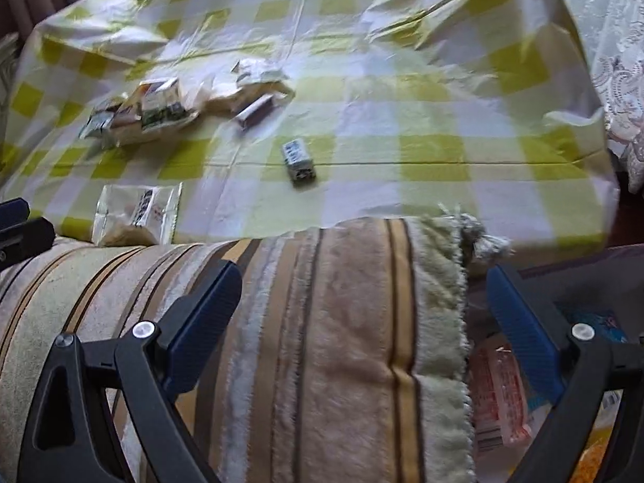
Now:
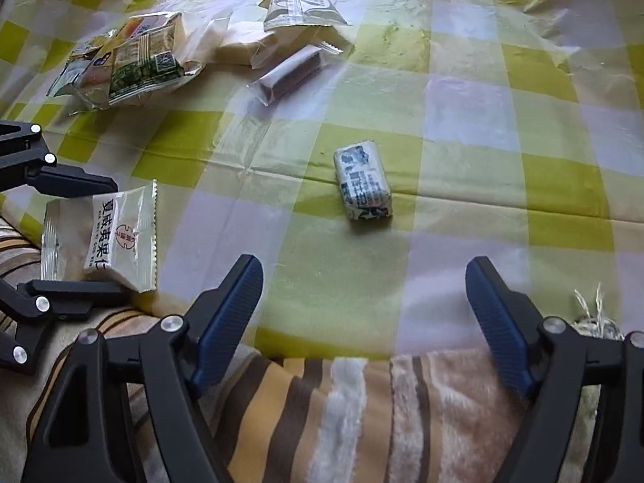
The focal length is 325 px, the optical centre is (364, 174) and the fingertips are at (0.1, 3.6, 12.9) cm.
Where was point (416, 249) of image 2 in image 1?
[331, 190]
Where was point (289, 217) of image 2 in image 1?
[258, 184]
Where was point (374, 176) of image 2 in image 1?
[302, 153]
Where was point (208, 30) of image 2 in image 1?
[200, 89]
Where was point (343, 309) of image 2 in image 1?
[289, 224]
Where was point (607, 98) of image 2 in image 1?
[476, 94]
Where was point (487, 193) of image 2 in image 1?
[375, 158]
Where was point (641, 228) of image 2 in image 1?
[498, 166]
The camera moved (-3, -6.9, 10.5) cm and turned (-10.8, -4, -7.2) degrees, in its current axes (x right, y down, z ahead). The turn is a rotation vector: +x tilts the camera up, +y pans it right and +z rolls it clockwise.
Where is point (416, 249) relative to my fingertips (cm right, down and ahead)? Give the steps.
In image 1: (331, 190)
Lens distortion: small
With the camera's turn undone = (331, 190) rotated by (10.8, 4, 7.2) degrees = (356, 126)
Disparity in y = 126 - 249 = -123 px
Pixels from centre = 126 - 174 = -48 px
Depth = (focal length · move down - pixels from centre · move ahead) / disparity = (325 · (-6.9) - (-48) · 10.5) / (-123) = (-2242.5 - (-504)) / (-123) = -1738.5 / (-123) = 14.1 cm
Right of the camera ≈ 2.4 cm
Down from the camera ≈ 3.3 cm
Offset = (right, down, depth) - fingertips = (2.4, 3.3, 14.1) - (0.1, 3.6, 12.9) = (2.3, -0.3, 1.2) cm
If I closed now, would that point be between the fingertips? maybe
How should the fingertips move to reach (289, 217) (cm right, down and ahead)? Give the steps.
In image 1: (258, 184)
Lens distortion: small
With the camera's turn undone = (258, 184) rotated by (10.8, 4, 7.2) degrees = (285, 111)
Disparity in y = 111 - 217 = -106 px
Pixels from centre = 111 - 174 = -63 px
Depth = (focal length · move down - pixels from centre · move ahead) / disparity = (325 · (-6.9) - (-63) · 10.5) / (-106) = (-2242.5 - (-661.5)) / (-106) = -1581 / (-106) = 14.9 cm
Right of the camera = (x - centre x) · depth / focal length = (289 - 364) · 14.9 / 325 = -3.4 cm
Down from the camera = (y - centre y) · depth / focal length = (217 - 174) · 14.9 / 325 = 2.0 cm
Offset = (right, down, depth) - fingertips = (-3.4, 2.0, 14.9) - (0.1, 3.6, 12.9) = (-3.5, -1.6, 2.0) cm
If I closed now, would that point be between the fingertips? no
